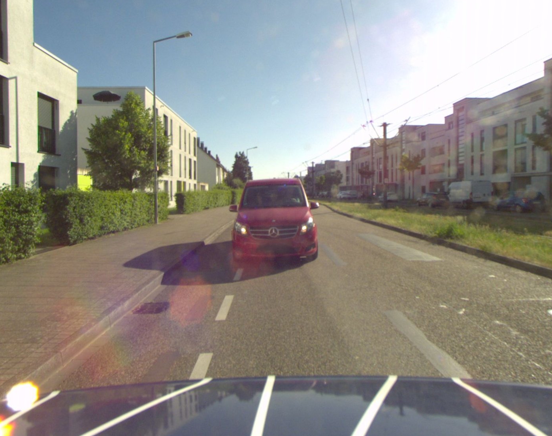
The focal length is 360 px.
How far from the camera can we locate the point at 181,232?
46.4 feet

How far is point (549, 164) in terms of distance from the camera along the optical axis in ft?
106

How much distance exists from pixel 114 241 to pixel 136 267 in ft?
13.1

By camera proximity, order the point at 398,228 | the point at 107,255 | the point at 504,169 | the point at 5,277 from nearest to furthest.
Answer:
the point at 5,277, the point at 107,255, the point at 398,228, the point at 504,169

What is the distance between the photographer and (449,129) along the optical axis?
49.1 metres

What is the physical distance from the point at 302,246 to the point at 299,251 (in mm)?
117

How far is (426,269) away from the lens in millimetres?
7414

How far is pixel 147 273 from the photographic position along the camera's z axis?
7340mm

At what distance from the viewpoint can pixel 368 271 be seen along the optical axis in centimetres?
734

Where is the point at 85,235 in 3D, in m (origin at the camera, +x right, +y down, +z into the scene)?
(-5.45, 0.50, 10.30)

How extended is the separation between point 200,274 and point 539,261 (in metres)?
6.55

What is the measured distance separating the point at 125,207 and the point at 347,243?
26.4 feet

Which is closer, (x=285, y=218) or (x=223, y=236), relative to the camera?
(x=285, y=218)

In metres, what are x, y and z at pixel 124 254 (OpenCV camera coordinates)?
(-3.88, 0.91, 9.24)

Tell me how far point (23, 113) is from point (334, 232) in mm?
12224

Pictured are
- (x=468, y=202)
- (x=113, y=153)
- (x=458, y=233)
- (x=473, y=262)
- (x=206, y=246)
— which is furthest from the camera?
(x=468, y=202)

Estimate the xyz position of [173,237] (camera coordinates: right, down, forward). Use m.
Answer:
(-3.60, 0.65, 12.68)

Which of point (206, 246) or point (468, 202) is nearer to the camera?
point (206, 246)

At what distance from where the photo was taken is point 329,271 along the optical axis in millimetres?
7469

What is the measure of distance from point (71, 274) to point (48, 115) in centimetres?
1061

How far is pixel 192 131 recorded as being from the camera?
41.1 m

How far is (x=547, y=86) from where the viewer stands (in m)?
31.8

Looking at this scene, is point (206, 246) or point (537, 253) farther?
point (206, 246)
